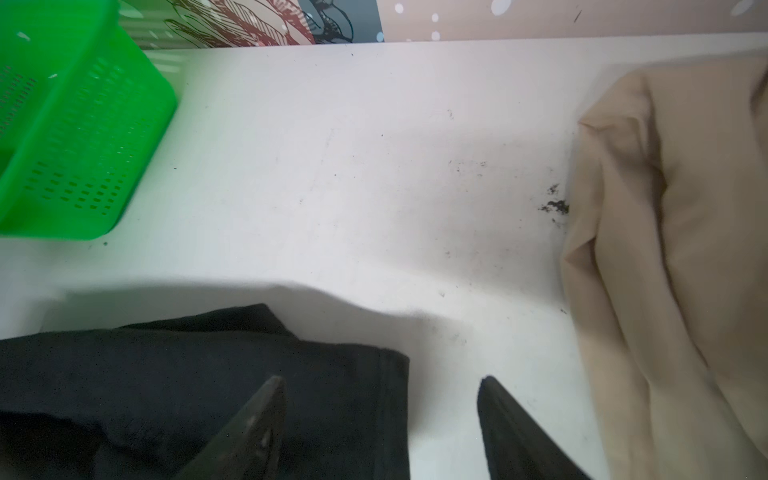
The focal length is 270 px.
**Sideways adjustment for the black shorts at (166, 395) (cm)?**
left by 14.2 cm

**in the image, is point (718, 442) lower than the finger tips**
yes

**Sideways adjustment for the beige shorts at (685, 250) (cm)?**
right by 16.4 cm

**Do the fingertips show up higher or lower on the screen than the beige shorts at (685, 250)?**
lower

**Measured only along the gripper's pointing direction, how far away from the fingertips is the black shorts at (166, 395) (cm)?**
5.5 cm

